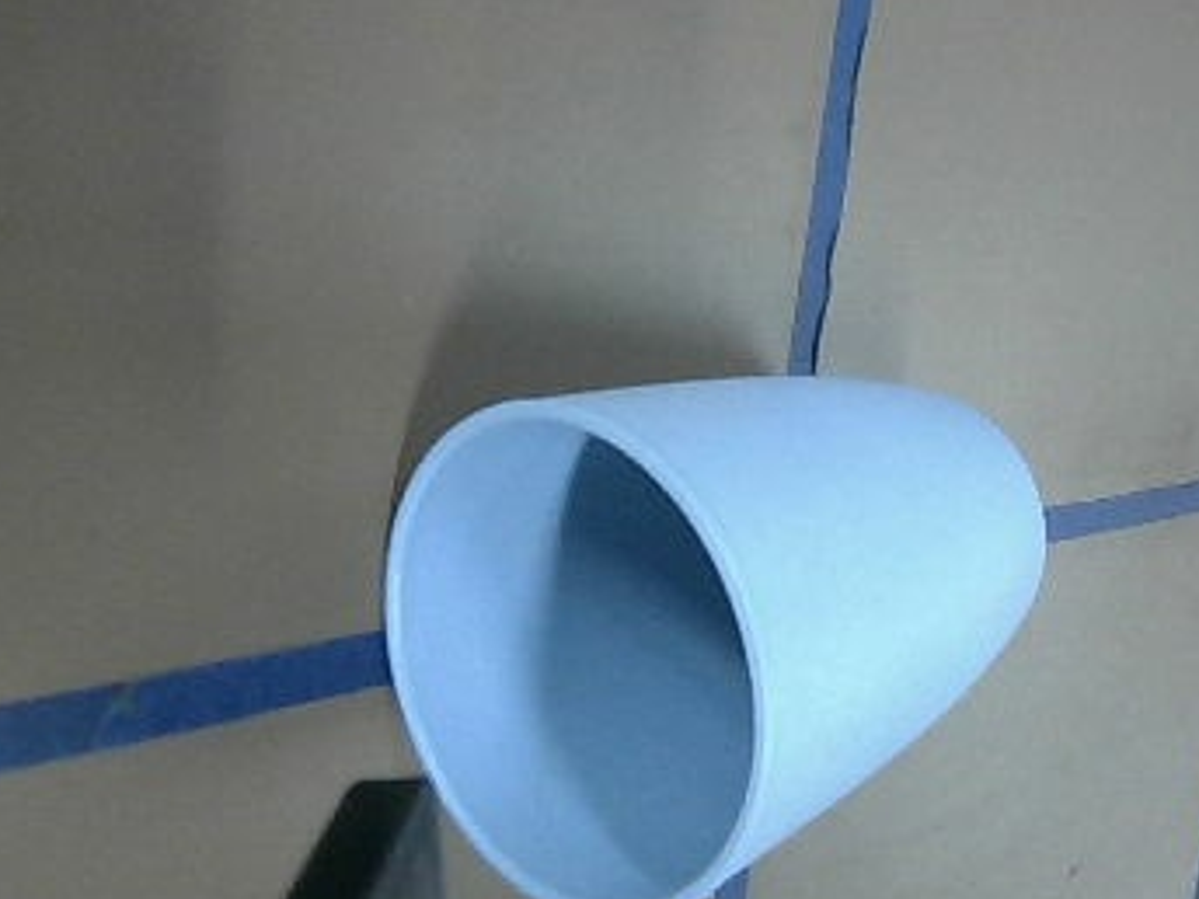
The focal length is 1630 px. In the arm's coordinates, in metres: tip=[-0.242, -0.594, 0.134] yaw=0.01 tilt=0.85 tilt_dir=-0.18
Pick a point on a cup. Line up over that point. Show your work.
Cup: at (684, 608)
Spot straight below the gripper: (252, 468)
Gap right in the picture ≈ 0.076 m
Gap up in the picture ≈ -0.049 m
Picture right, in the arm's axes = (cos(yaw), sin(yaw)) = (cos(0.01), sin(0.01)) = (1.000, 0.010)
Picture up, in the arm's axes = (-sin(yaw), cos(yaw)) = (-0.010, 1.000)
Move = gap right · picture right + gap up · picture up = 0.076 · (1.000, 0.010) + (-0.049) · (-0.010, 1.000) = (0.076, -0.048) m
New position = tip + move = (-0.242, -0.594) + (0.076, -0.048) = (-0.166, -0.642) m
Distance to move = √(0.076² + (-0.048)²) = 0.090 m
Lined up before the move (within 0.02 m)? 0.090 ≥ 0.02, so no
